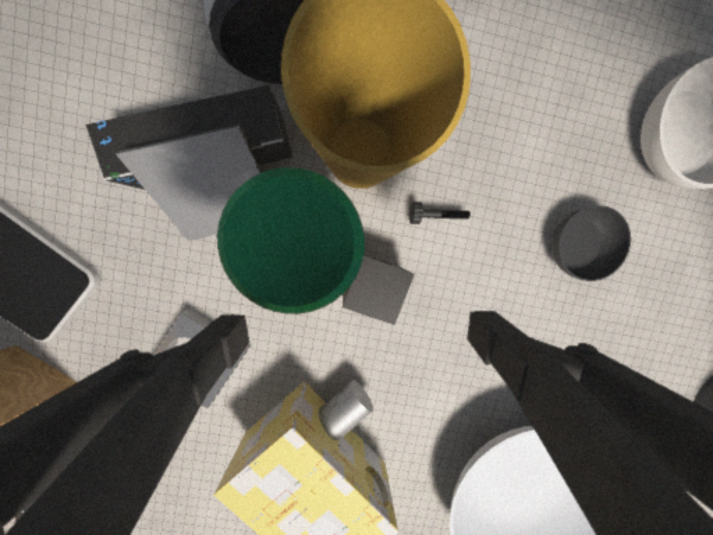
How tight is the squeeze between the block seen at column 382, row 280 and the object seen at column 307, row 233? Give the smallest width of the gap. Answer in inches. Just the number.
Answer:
0.3
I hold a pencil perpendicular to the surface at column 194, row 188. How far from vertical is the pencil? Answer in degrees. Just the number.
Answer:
40
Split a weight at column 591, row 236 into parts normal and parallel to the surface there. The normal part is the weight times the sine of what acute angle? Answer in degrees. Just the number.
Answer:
90
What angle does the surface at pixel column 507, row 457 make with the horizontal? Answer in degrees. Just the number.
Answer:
0
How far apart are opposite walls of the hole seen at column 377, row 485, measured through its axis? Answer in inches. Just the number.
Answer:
1.2
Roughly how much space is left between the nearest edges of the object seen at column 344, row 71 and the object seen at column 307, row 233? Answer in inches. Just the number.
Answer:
0.5
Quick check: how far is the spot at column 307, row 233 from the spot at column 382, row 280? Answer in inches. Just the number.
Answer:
4.2
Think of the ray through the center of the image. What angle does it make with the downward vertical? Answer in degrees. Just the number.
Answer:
7
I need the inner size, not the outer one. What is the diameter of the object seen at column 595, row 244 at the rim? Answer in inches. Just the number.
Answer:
2.4
